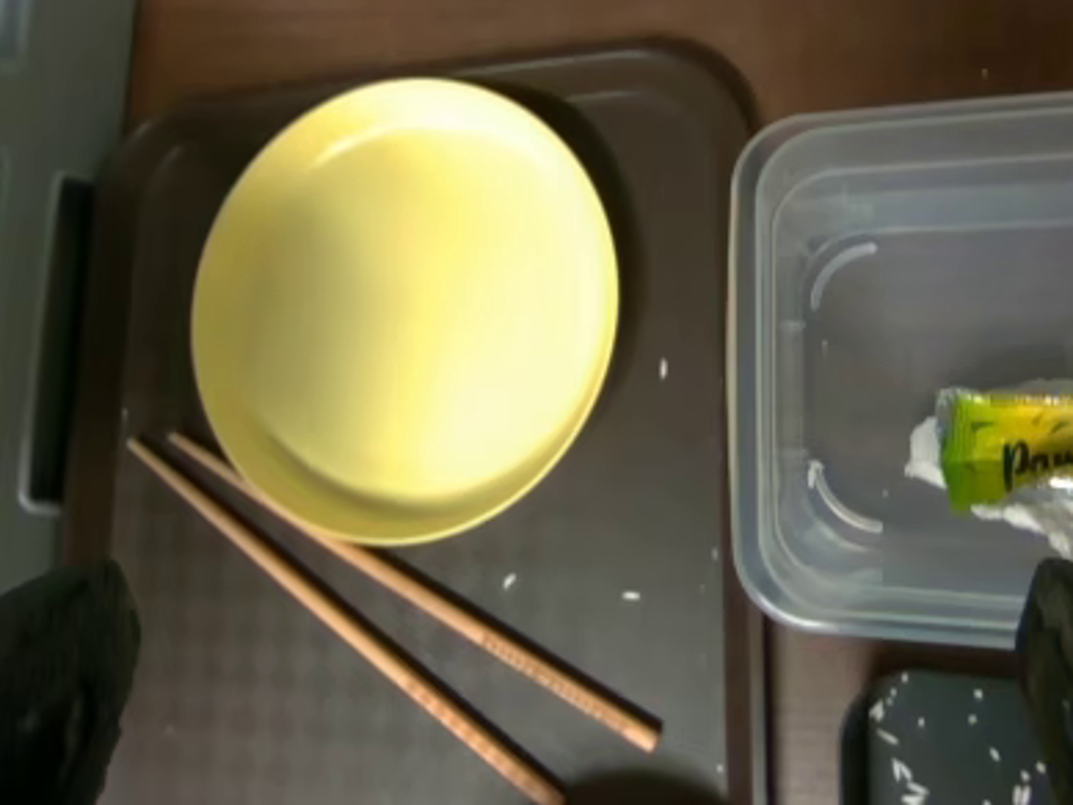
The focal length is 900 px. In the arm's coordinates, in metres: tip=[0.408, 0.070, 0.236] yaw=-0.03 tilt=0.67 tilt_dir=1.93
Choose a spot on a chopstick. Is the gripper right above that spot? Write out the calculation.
Chopstick: pixel (484, 748)
Going straight down, the gripper lands at: (754, 529)
Gap right in the picture: about -0.105 m
Gap up in the picture: about -0.084 m
Picture right, in the arm's axes = (cos(yaw), sin(yaw)) = (cos(-0.03), sin(-0.03)) = (1.000, -0.030)
Picture up, in the arm's axes = (-sin(yaw), cos(yaw)) = (0.030, 1.000)
Move = gap right * picture right + gap up * picture up = -0.105 * (1.000, -0.030) + (-0.084) * (0.030, 1.000) = (-0.108, -0.081) m
New position = tip + move = (0.408, 0.070) + (-0.108, -0.081) = (0.300, -0.011) m
Length of the move = sqrt((-0.108)^2 + (-0.081)^2) = 0.135 m
Lined up (within 0.02 m)? 0.135 >= 0.02, so no
